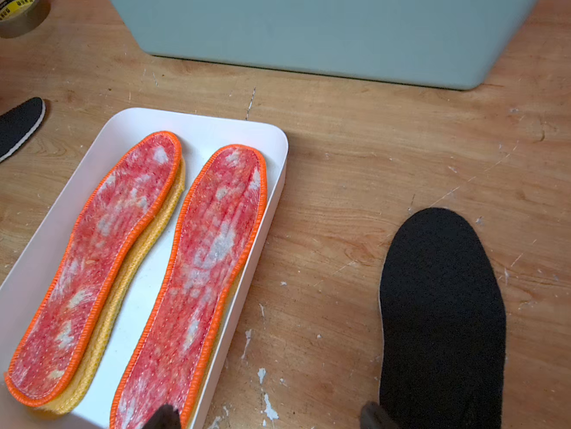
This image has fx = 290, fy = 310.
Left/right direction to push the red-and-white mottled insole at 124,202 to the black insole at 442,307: right.
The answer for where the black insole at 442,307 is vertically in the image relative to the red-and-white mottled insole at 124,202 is down.
